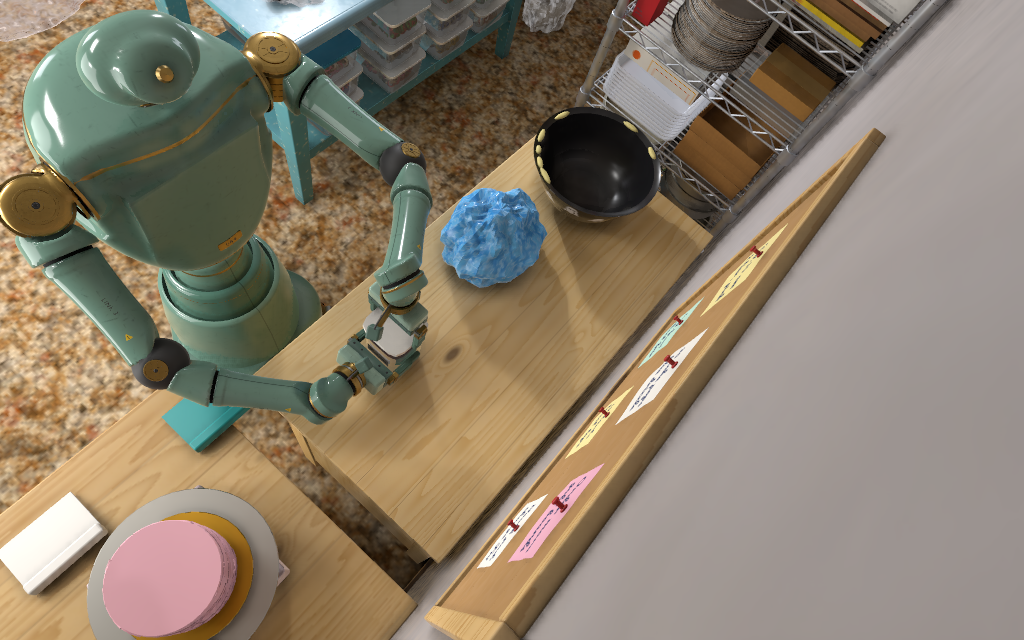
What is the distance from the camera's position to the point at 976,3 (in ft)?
2.659

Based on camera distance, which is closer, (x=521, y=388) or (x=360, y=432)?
(x=360, y=432)

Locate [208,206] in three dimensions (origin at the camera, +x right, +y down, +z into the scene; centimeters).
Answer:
(-59.9, -22.4, 123.2)

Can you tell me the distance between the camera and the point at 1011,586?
116 millimetres

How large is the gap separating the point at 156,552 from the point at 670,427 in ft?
2.782

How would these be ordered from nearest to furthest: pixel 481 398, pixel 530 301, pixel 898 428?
1. pixel 898 428
2. pixel 481 398
3. pixel 530 301

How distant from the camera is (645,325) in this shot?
1.741 meters

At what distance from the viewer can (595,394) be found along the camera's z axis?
1.394 metres

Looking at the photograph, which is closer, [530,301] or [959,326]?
[959,326]

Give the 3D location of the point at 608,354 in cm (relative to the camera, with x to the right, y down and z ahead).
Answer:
(23.1, 8.3, 149.8)

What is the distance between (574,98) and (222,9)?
1.683m

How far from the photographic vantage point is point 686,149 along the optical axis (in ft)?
5.579

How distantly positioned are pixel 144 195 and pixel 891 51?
4.548 ft

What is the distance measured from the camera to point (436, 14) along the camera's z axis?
7.552 ft

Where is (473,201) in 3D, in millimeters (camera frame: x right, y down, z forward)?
(-88, -271, 1431)

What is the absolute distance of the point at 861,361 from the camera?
10.00 inches

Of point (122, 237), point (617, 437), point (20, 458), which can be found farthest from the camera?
point (20, 458)

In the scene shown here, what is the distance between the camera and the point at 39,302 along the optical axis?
210.5cm

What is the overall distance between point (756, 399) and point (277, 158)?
2.516 metres

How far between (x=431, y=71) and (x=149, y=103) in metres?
1.758

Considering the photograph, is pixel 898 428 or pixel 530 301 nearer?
pixel 898 428

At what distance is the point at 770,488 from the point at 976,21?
730mm

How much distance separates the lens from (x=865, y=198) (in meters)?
0.488
